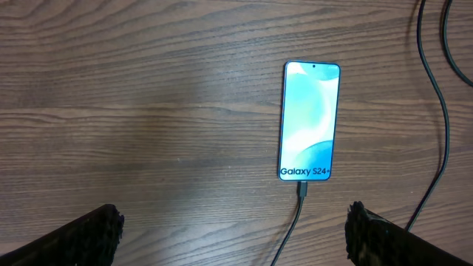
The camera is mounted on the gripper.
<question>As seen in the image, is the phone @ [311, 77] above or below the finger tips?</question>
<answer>above</answer>
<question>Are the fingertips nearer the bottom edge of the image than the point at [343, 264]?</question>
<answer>no</answer>
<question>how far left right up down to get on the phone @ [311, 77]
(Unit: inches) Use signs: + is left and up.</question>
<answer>[-3.8, +0.1]</answer>
